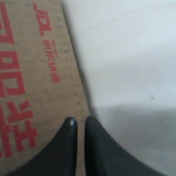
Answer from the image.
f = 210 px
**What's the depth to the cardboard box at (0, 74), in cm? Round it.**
Roughly 10 centimetres

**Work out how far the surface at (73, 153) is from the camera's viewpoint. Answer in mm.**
Roughly 82 millimetres

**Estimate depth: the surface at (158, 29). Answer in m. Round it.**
Roughly 0.12 metres

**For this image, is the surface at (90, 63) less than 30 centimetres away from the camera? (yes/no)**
Yes

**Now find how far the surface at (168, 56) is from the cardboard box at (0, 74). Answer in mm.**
Roughly 91 millimetres

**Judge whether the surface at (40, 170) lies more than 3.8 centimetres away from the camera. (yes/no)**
Yes

